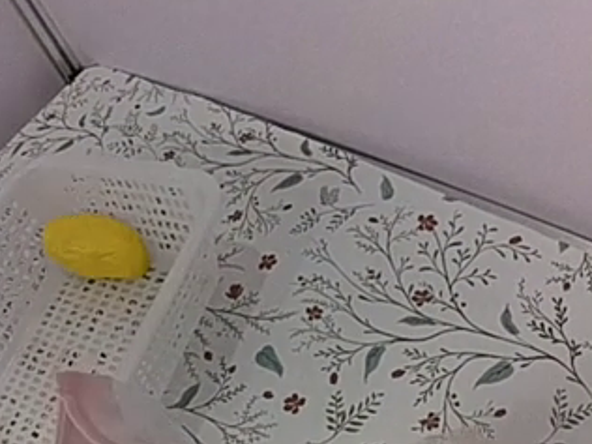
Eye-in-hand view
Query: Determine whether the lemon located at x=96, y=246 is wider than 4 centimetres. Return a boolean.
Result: True
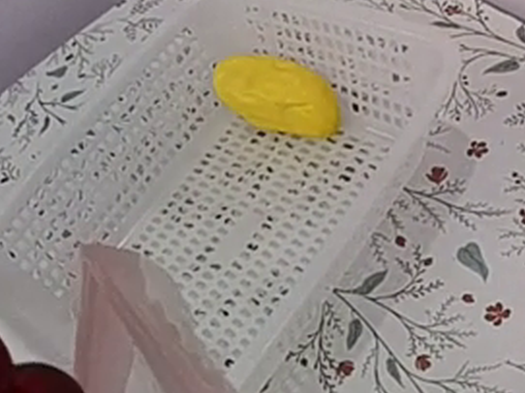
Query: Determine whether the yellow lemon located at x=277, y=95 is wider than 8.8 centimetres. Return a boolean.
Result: False
